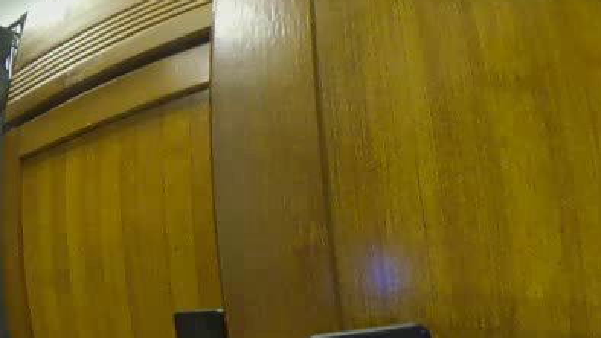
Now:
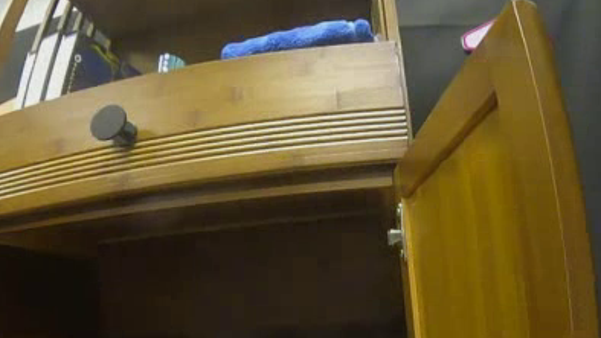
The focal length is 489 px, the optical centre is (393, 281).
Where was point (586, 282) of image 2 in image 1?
moved
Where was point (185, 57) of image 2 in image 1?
out of view
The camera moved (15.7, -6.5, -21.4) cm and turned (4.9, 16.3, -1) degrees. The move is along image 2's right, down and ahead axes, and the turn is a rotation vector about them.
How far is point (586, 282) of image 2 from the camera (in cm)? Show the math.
In image 1: it moved, so can't triangulate
Estimated depth: about 16.9 cm
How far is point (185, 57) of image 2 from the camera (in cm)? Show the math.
In image 1: out of view, so can't triangulate
Estimated depth: about 87.0 cm
